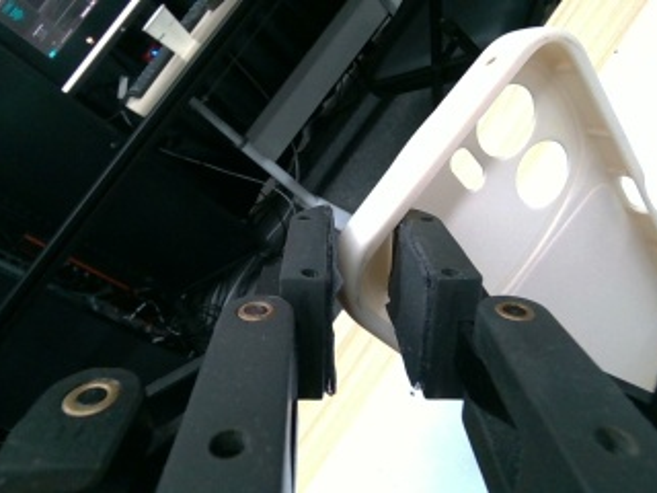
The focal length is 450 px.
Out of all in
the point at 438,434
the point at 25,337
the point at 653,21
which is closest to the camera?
the point at 438,434

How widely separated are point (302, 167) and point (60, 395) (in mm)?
1920

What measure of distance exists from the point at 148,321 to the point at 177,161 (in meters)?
0.607

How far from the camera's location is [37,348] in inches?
46.33

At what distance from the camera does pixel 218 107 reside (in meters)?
1.539

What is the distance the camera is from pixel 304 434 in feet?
1.070

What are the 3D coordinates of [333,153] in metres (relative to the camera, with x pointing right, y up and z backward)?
(0.022, 0.385, -1.843)

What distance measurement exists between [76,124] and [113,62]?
0.221 metres

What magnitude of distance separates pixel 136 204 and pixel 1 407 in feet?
2.241

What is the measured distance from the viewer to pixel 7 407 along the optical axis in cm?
115.3

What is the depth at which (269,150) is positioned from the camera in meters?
1.559

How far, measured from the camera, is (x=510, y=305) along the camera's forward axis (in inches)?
2.97

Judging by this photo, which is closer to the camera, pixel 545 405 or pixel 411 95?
pixel 545 405

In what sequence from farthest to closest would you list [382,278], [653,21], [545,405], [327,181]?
[327,181], [653,21], [382,278], [545,405]

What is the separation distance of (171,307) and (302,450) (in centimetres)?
160.5

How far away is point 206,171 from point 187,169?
7.1cm

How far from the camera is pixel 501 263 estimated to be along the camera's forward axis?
0.135 metres

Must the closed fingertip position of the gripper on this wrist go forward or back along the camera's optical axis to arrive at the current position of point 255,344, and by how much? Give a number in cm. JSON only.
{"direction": "back", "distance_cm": 4.5}

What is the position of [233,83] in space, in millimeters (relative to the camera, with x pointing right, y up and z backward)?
(-337, 577, -1577)

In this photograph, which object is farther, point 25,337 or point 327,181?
point 327,181

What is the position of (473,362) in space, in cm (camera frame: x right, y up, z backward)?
(2.4, -2.0, -7.5)

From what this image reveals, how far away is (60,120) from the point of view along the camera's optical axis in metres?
1.246

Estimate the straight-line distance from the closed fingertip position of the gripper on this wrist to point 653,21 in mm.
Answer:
312

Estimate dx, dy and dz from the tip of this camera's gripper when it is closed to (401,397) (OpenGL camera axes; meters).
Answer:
(0.034, -0.085, -0.158)

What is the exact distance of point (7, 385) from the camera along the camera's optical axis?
1149 mm

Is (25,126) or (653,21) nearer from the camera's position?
(653,21)

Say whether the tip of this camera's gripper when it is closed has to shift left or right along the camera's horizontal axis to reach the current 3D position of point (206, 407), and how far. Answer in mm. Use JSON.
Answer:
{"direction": "left", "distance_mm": 26}
